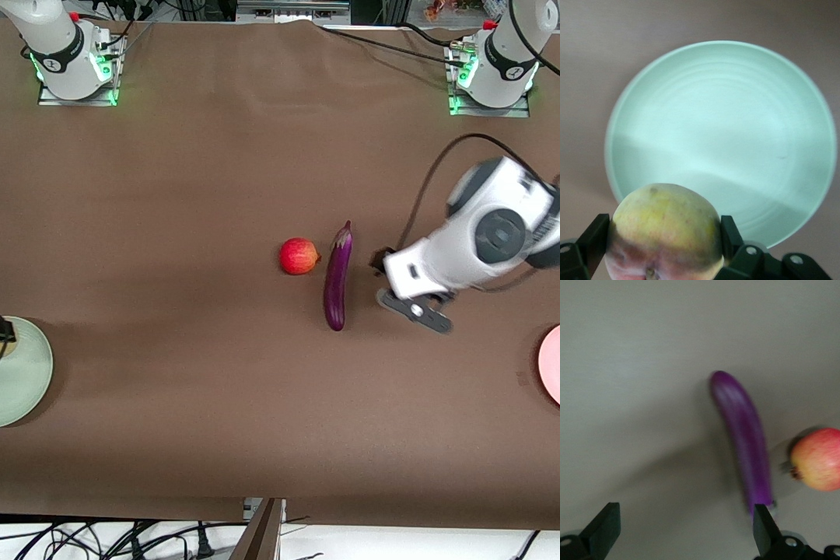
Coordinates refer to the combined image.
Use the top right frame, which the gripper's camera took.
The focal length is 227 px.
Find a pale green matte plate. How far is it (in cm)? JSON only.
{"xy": [727, 116], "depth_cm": 23.7}
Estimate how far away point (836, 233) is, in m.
0.26
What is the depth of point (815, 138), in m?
0.23
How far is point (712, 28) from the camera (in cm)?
22.3
